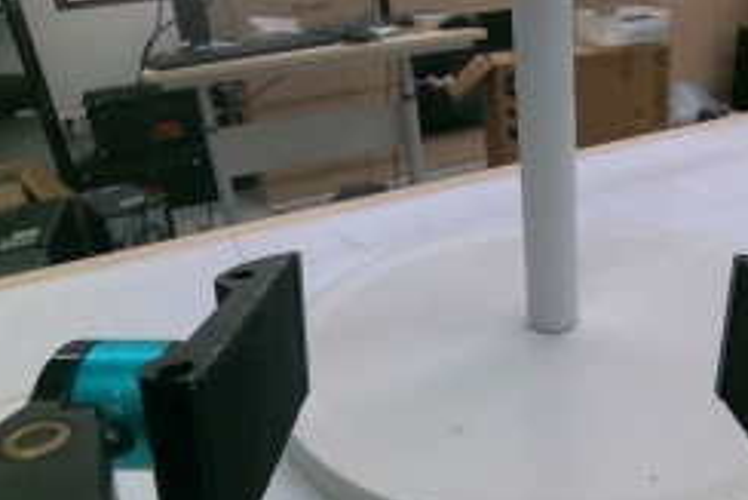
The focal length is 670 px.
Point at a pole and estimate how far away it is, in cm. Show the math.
Location: (544, 111)
Edges: (519, 116), (574, 115)
Size in the image = √((574 − 519)² + (116 − 115)²) = 55 px
Physical size ≈ 1.8 cm
Depth = focal length × physical size / size in the image = 670 × 1.8 / 55 = 21.9 cm
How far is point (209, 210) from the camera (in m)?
2.705
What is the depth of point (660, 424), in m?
0.192
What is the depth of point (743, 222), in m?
0.349
